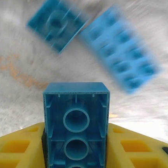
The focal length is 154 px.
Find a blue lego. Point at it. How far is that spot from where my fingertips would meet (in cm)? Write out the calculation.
Where the fingertips would meet: at (75, 132), depth ~ 9.3 cm
Blue lego: at (76, 125), depth ~ 7.6 cm
Ahead = object depth - fingertip depth = 7.6 - 9.3 = -1.7 cm
Right of the fingertips ~ 0.0 cm
Down from the fingertips ~ -1.0 cm
Total distance = sqrt(ahead**2 + right**2 + down**2) = sqrt((-1.7)**2 + 0.0**2 + (-1.0)**2) = 2.0 cm
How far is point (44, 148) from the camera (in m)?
0.073
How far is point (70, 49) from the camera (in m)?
0.132
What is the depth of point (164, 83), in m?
0.140
